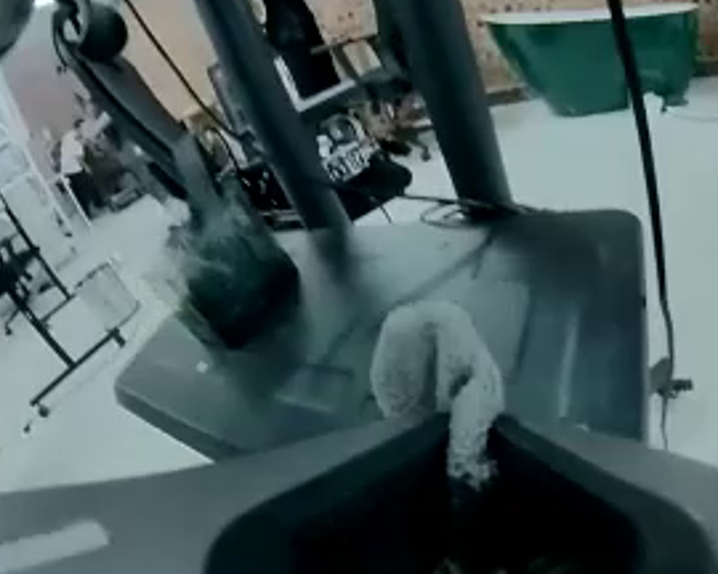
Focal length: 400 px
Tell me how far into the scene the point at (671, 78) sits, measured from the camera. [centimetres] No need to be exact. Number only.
160
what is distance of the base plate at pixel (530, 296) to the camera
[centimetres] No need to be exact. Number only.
24
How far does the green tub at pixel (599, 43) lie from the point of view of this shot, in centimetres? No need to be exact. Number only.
167
